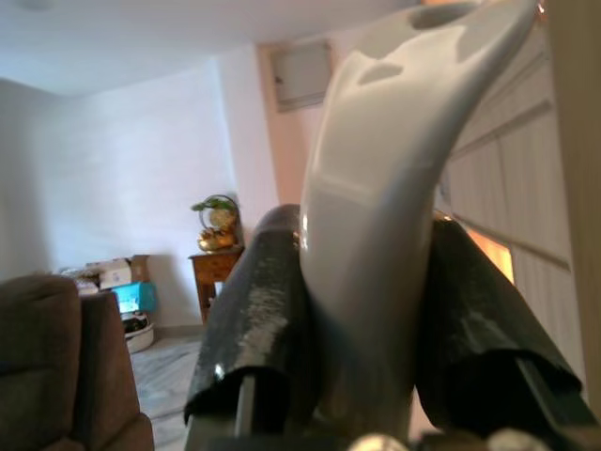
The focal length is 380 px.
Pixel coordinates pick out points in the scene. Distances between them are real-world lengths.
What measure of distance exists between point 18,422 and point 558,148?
4.461 ft

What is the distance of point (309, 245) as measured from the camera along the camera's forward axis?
0.060 metres

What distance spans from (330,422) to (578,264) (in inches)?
37.58

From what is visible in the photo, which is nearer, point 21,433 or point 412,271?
point 412,271

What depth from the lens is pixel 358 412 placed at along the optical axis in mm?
67

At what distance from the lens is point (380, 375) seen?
0.211ft

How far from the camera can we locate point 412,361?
66 millimetres

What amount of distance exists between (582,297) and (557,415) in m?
0.939

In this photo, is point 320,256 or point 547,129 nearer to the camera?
point 320,256

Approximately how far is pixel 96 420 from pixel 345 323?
44.48 inches

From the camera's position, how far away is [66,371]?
901 mm

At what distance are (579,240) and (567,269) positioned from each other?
0.255 feet

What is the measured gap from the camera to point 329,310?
6.1 cm

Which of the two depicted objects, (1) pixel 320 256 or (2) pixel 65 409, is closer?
(1) pixel 320 256

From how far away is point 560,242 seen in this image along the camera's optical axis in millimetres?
886

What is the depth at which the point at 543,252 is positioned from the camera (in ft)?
3.105

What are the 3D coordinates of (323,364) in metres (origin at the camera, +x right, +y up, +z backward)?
(0.004, -0.025, -0.066)

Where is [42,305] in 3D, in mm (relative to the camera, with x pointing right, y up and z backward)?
(-619, -204, -904)

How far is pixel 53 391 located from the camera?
2.856 feet

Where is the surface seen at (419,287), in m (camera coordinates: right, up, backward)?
(0.019, -0.011, -0.061)

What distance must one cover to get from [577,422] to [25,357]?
108.4cm
